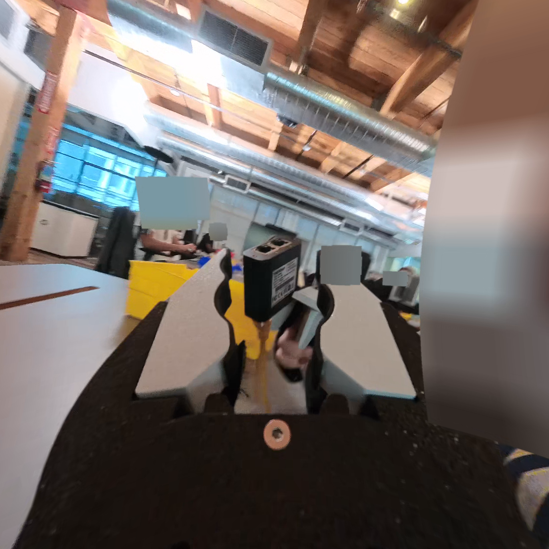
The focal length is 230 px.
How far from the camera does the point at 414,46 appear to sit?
7.633 feet

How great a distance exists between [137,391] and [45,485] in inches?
0.82

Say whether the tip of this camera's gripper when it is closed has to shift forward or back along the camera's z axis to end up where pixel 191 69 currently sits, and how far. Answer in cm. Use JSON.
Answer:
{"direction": "forward", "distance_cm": 236.7}

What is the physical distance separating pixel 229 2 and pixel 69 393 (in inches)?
148.89

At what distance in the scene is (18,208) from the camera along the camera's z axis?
8.539ft

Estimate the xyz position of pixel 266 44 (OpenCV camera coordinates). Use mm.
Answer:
(-76, -2146, 2146)

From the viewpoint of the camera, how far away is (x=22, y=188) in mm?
2594

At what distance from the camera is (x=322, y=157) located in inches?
193.98

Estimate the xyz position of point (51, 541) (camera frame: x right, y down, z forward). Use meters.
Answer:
(-0.037, 0.045, 0.039)

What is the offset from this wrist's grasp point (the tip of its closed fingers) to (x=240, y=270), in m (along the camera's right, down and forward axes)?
(-0.365, -0.029, 2.310)

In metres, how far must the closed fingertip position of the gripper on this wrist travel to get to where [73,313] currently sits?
0.408

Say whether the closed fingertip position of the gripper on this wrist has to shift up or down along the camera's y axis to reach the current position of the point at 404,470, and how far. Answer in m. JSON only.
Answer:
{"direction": "down", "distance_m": 0.054}

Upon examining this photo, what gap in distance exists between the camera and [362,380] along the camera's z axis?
0.064m

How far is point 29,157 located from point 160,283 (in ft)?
11.788

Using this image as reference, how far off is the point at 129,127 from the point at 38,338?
5.150 meters

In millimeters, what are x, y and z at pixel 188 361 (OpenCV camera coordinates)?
(-26, 26, 69)

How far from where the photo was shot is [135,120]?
418.7 cm

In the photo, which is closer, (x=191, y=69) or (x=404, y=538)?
(x=404, y=538)

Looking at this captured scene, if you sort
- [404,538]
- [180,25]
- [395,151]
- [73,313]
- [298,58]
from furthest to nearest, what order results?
[395,151]
[298,58]
[180,25]
[73,313]
[404,538]

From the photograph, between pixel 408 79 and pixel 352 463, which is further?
pixel 408 79

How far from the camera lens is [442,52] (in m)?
1.996

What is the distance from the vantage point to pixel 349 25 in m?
2.338

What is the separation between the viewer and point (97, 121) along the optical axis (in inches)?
171.94

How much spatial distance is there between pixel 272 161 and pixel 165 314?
5133 millimetres

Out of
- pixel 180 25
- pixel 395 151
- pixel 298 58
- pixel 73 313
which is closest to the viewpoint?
pixel 73 313

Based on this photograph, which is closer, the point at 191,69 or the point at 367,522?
the point at 367,522

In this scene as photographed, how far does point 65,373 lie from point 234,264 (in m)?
2.089
